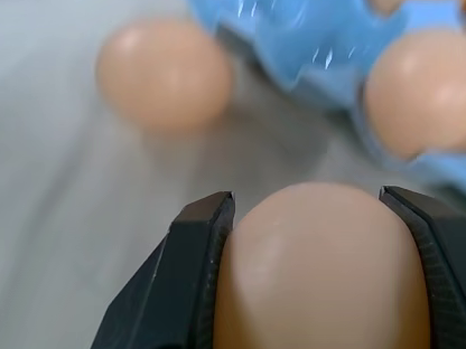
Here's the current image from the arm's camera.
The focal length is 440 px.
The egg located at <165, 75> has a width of 4.6 centimeters.
